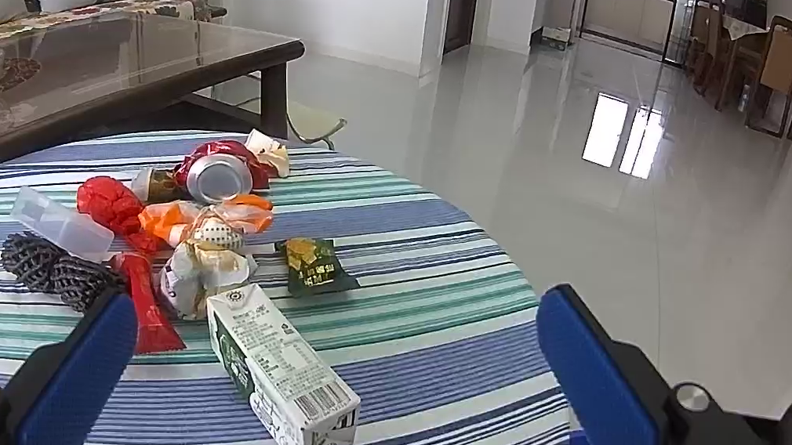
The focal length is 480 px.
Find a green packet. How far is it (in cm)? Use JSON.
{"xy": [312, 267], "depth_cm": 38.8}
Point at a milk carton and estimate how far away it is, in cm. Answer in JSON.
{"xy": [285, 369], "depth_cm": 24.8}
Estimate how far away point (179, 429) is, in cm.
25.0
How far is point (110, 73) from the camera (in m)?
0.786
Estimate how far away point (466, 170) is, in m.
1.724
